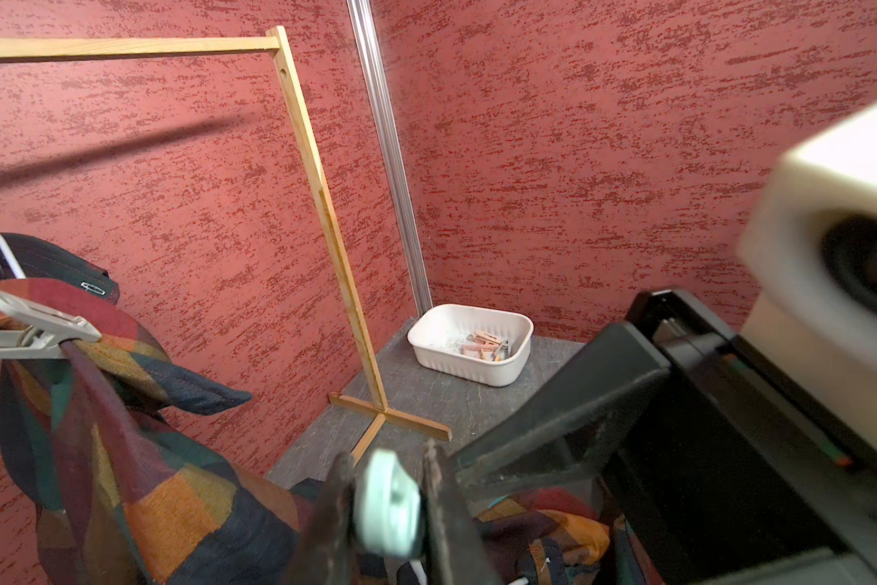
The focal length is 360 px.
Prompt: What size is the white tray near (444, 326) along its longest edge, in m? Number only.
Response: 0.252

